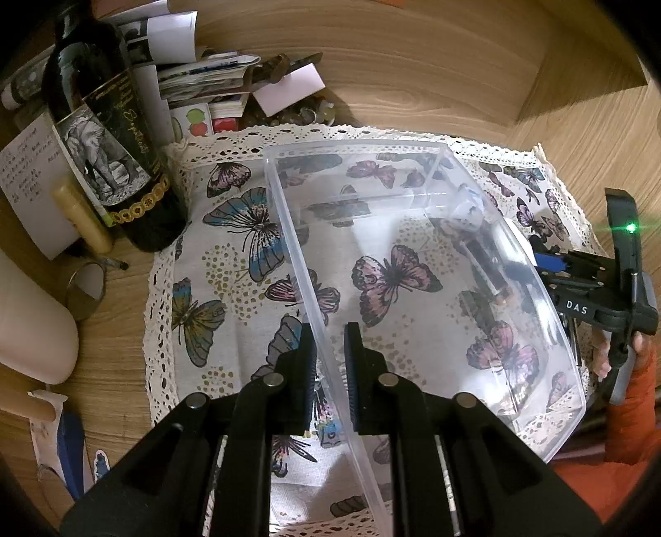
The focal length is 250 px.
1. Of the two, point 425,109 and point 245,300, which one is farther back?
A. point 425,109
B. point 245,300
A
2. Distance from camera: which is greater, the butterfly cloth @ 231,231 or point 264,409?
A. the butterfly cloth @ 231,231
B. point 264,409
A
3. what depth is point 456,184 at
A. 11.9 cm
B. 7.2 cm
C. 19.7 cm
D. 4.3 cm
C
